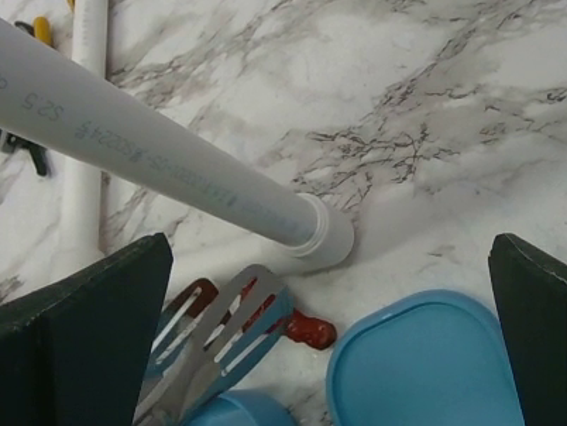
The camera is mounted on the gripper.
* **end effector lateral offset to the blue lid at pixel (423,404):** right 4 cm
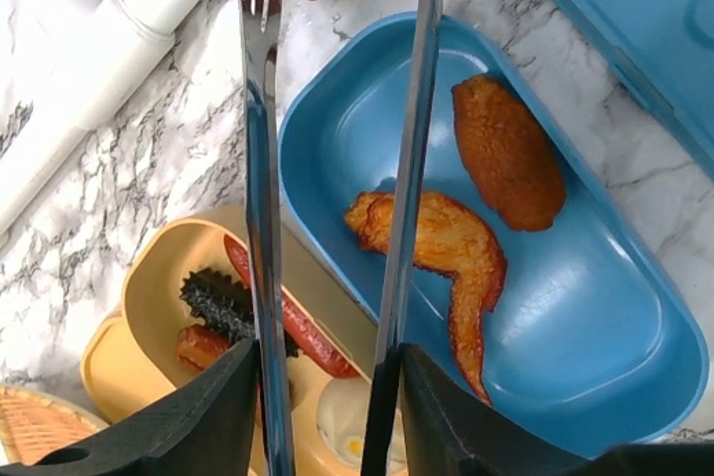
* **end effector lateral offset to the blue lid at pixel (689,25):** right 12 cm
